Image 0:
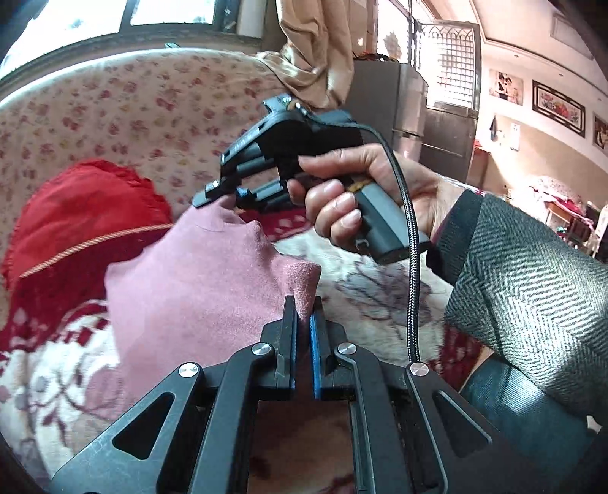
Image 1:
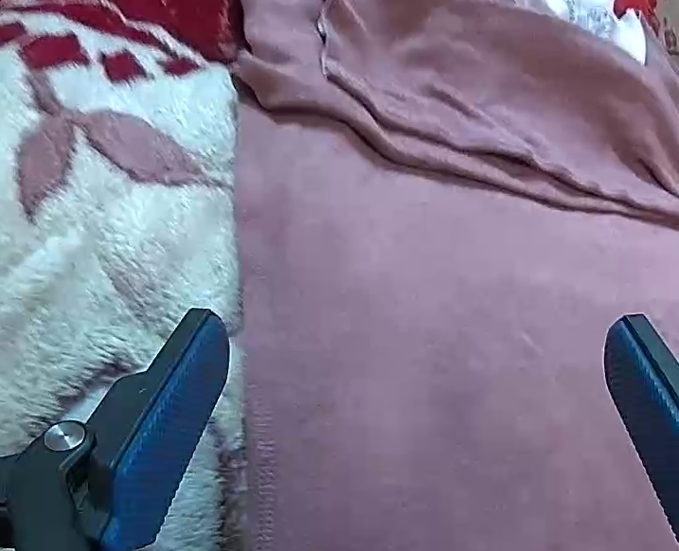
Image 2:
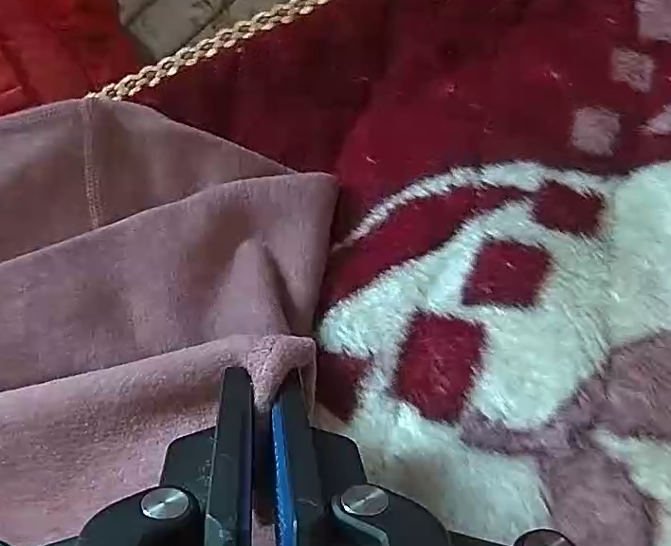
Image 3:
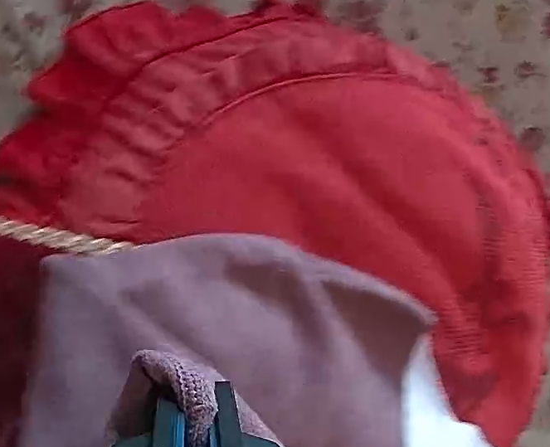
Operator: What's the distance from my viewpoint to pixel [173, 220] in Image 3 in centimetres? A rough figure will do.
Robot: That's 19 centimetres.
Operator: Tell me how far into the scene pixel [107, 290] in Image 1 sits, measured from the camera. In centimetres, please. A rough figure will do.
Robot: Somewhere near 16 centimetres.
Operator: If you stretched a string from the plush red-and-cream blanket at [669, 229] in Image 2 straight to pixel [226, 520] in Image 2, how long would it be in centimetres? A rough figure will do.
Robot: approx 14 centimetres
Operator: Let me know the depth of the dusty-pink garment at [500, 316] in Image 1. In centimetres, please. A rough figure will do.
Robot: The dusty-pink garment at [500, 316] in Image 1 sits about 20 centimetres away.
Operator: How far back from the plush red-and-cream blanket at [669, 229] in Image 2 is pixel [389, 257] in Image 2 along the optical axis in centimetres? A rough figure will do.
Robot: 3 centimetres.
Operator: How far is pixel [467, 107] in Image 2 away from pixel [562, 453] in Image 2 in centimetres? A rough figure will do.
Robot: Just about 12 centimetres.
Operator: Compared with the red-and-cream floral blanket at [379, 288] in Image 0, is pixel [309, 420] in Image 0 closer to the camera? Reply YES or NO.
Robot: YES
